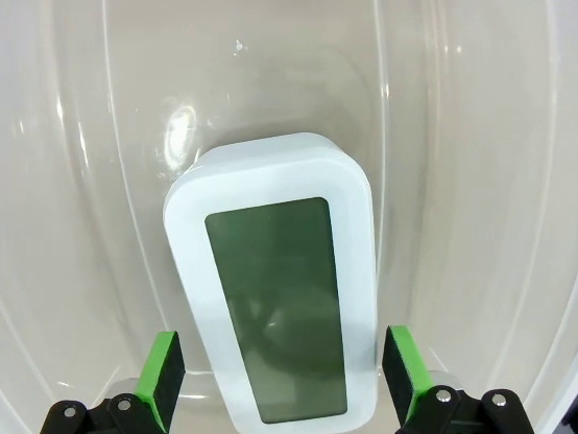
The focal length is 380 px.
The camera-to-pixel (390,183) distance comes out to 6.5 inches.
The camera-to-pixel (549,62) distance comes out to 5.5 inches.
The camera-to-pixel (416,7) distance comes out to 5.3 inches.
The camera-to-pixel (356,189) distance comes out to 4.3 inches.
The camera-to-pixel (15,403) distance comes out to 9.0 inches.
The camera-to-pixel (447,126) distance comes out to 6.0 inches.
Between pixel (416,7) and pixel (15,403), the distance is 15.0 inches.
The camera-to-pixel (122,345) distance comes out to 7.8 inches.
